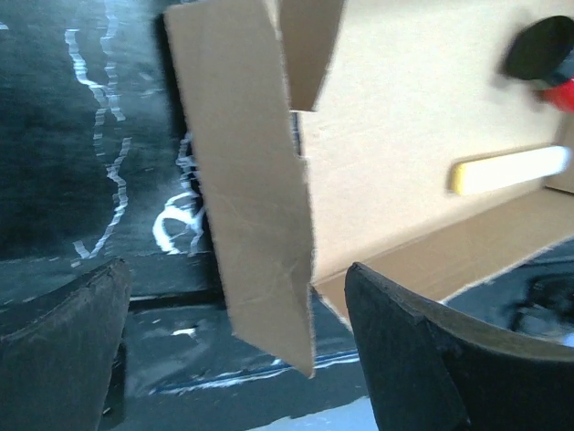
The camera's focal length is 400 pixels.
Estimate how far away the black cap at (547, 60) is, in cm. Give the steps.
Actual size ~ 4.4 cm
Endpoints: (530, 25), (559, 84)
Size in the image = sqrt((559 - 530)**2 + (84 - 25)**2) = 66 px
Depth = focal length * actual size / size in the image = 400 * 4.4 / 66 = 26.7 cm
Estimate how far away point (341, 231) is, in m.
0.269
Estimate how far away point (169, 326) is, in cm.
24.3
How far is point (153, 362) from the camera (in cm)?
24.7
